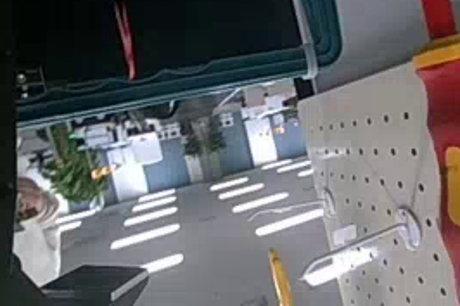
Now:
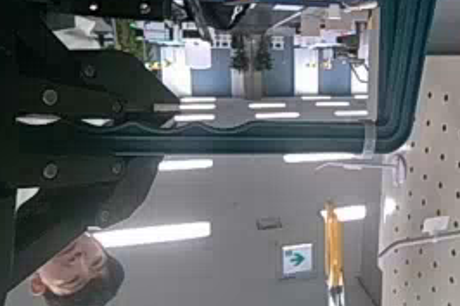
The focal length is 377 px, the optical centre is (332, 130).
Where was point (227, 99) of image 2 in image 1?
[187, 187]
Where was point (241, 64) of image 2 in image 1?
[194, 149]
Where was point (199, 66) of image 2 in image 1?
[151, 161]
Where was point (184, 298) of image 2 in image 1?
out of view
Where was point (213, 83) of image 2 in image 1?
[169, 175]
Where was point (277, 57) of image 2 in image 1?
[229, 134]
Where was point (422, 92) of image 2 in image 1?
[326, 127]
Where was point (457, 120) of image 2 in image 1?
[354, 141]
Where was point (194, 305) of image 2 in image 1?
out of view
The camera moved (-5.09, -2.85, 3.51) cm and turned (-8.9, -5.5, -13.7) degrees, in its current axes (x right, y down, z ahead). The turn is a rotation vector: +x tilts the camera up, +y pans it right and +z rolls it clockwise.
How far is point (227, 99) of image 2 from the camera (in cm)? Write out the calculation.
Same point in image 1: (187, 187)
Lens distortion: small
With the camera's turn undone = (187, 187) rotated by (8.9, 5.5, 13.7) degrees = (225, 97)
Disparity in x = 225 - 227 = -2 px, too small to triangulate
Depth by eye ≈ 616.7 cm
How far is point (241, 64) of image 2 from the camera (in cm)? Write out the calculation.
Same point in image 1: (194, 149)
Lens distortion: small
With the camera's turn undone = (194, 149) rotated by (8.9, 5.5, 13.7) degrees = (239, 63)
Disparity in x = 239 - 241 = -2 px, too small to triangulate
Depth by eye ≈ 595.7 cm
